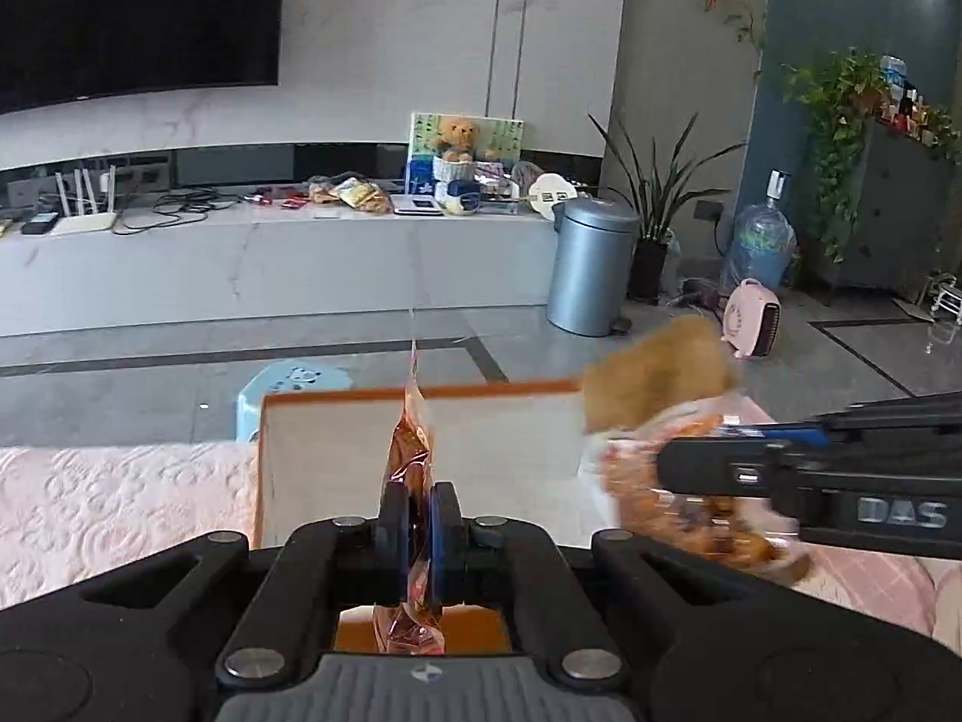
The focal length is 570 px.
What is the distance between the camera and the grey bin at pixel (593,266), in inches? 64.4 inches
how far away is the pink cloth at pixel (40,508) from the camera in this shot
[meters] 0.421 meters
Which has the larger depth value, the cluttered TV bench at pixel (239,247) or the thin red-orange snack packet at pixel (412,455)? the cluttered TV bench
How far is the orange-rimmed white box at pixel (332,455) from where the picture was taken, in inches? 18.1 inches
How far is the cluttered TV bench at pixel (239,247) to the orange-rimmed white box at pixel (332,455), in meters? 1.241 meters
